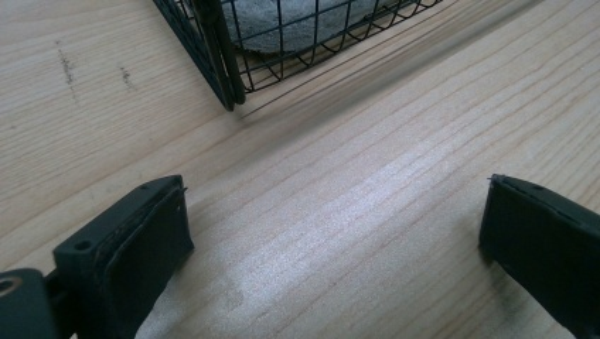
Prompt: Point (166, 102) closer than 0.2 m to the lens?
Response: Yes.

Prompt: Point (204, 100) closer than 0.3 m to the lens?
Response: Yes.

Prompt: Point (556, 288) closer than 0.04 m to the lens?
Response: No.

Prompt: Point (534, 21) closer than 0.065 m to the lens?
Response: No.

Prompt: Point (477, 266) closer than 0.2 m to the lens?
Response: Yes.

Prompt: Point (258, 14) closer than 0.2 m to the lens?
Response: Yes.

